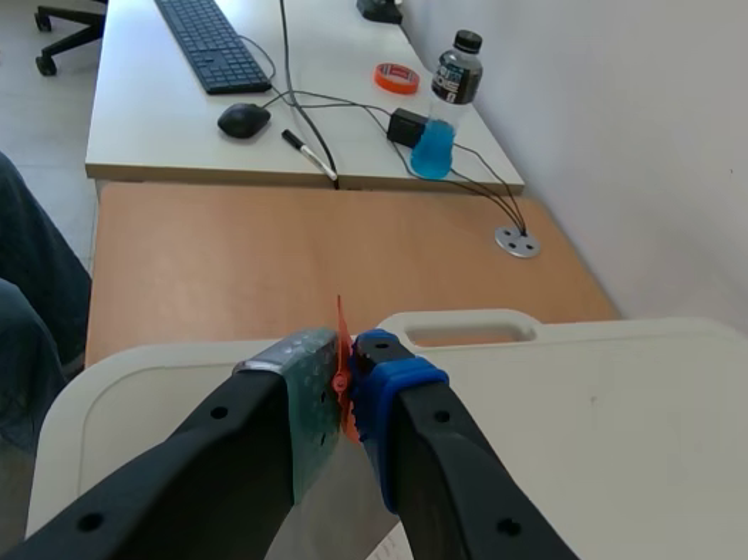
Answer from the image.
**Question:** Suppose the image is a map with north at the top. Is the blue liquid north of the bottle at pixel (x=460, y=70)?
**Answer:** no

**Question:** Printing this photo line by line beginning at the top, would the bottle at pixel (x=460, y=70) start printing later than the blue liquid?
**Answer:** no

